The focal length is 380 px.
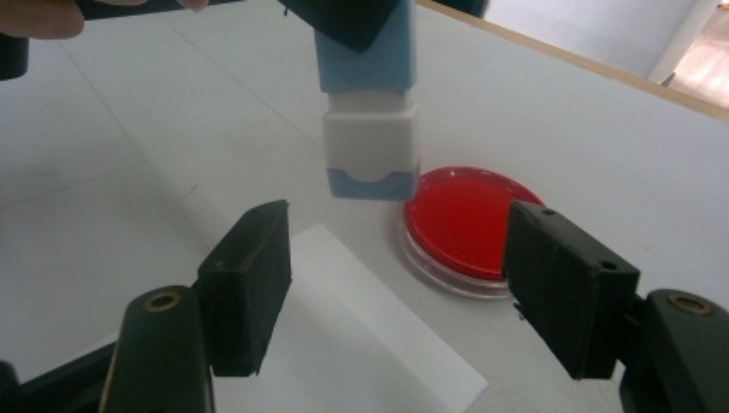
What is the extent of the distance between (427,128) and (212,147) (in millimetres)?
145

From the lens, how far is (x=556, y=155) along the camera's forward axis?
0.835 ft

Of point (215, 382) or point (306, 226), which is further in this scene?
point (306, 226)

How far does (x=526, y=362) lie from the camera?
147 mm

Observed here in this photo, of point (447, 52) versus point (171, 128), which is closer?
point (171, 128)

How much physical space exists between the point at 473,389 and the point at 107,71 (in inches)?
13.04

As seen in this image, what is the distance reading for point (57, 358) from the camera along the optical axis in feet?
0.441

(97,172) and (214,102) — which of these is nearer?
(97,172)

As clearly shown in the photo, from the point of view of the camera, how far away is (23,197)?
0.621 ft

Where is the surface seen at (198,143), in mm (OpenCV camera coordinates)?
(-103, -39, 233)

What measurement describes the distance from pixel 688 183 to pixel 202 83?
13.77 inches

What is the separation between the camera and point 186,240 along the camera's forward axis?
0.583ft

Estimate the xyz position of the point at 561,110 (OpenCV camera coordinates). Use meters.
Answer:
(0.160, -0.077, 0.301)

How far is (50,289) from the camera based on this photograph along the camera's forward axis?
6.06 inches

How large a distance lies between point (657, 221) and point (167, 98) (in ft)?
1.072

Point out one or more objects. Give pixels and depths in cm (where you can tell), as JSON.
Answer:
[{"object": "white paper sheet", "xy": [361, 327], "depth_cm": 15.2}, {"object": "round red dish", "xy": [468, 221], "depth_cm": 18.4}, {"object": "stamp", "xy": [370, 104]}]

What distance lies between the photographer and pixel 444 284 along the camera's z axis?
0.169 m

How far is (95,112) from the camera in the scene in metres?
0.248
